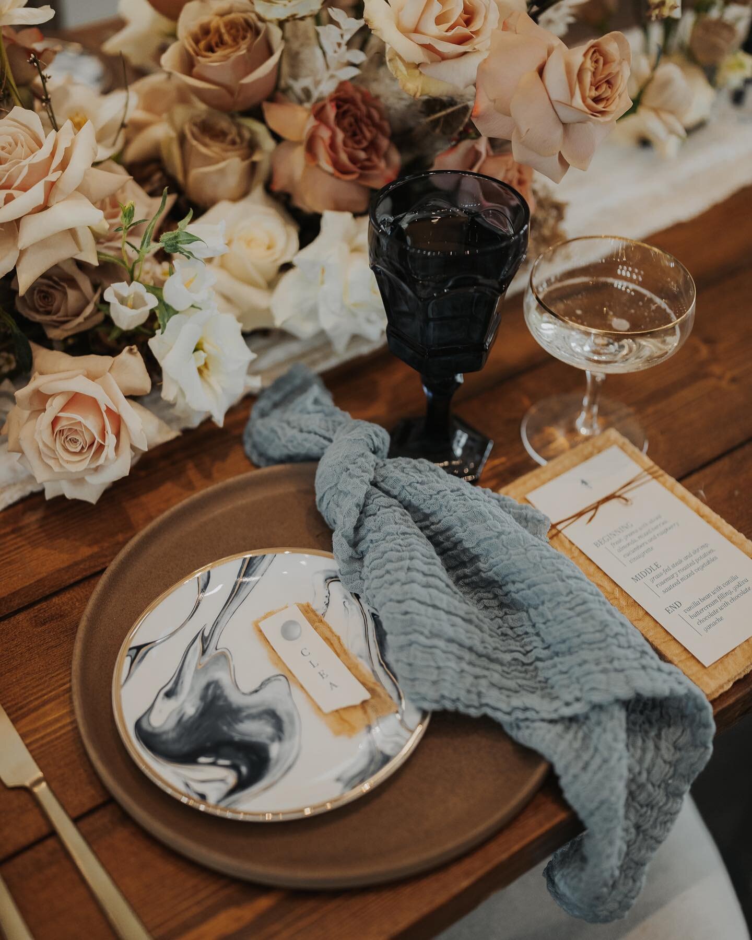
Operator: Is the brown ceramic charger plate @ (336, 839) further away from the camera than the spot at (72, 579)?
Robot: No
Operator: Give me the range from the camera to the black goblet.
Robot: 69.7 centimeters
Operator: What's the distance to the spot at (642, 597) from the camera position?
Robot: 72.4 centimeters
